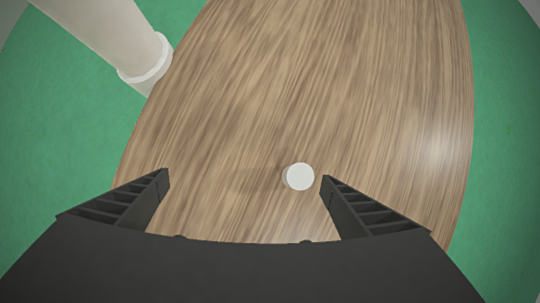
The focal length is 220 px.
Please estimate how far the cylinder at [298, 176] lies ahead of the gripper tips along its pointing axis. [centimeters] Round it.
Moving straight along its axis, the tool tip reaches the level of the cylinder at [298, 176] after 8 cm.

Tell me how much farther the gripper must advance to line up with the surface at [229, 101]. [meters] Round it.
Along the gripper's pointing direction, the surface at [229, 101] lies ahead of the fingertips by 0.17 m.

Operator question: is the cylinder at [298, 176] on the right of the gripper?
Yes.

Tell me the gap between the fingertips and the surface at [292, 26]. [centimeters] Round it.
The surface at [292, 26] sits 27 cm from the gripper's fingertips.

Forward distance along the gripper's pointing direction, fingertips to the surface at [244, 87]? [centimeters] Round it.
Ignoring sideways offset, the surface at [244, 87] is ahead of the fingertips along the tool axis by 18 cm.

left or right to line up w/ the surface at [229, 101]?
The lateral correction needed for the surface at [229, 101] is to the left.

